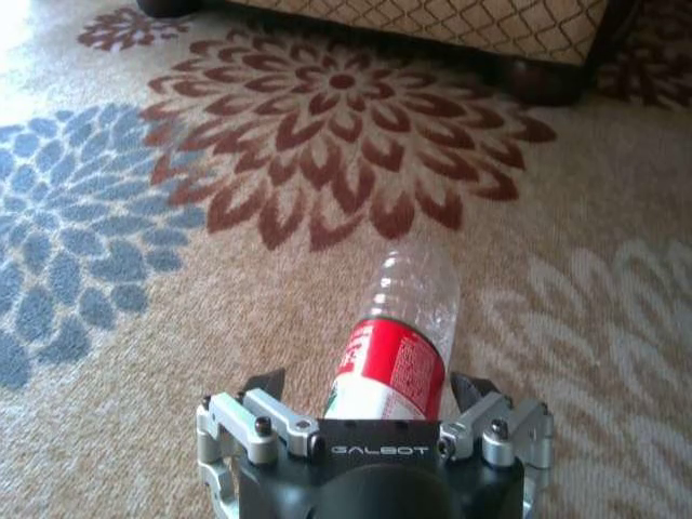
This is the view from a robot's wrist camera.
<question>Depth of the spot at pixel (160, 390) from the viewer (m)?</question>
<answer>~0.254 metres</answer>
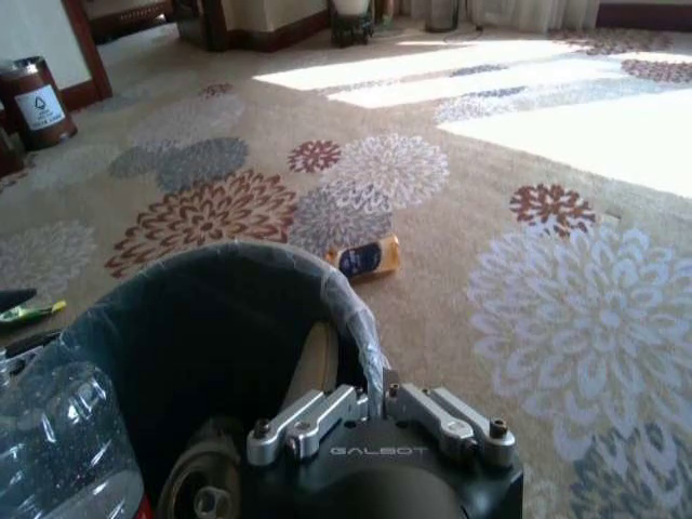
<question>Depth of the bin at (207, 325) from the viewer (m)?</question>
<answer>~0.256 metres</answer>
